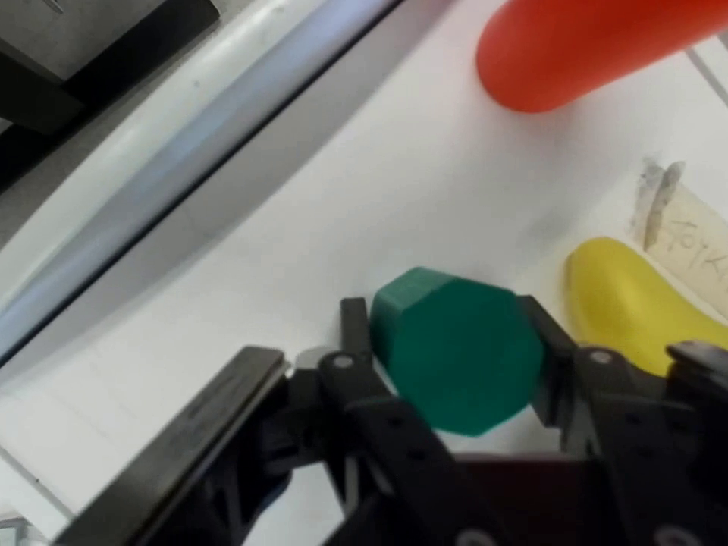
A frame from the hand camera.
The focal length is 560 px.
[request] Does the green block seen at (465, 356) fall at a range of less than 200 mm from the camera?
[reply] Yes
[request] What depth does the camera see the yellow banana seen at (650, 311) at? Use millimeters. Number only.
[reply] 161
[request] Say the depth of the point at (43, 419). Use millimeters. Number only.
[reply] 163
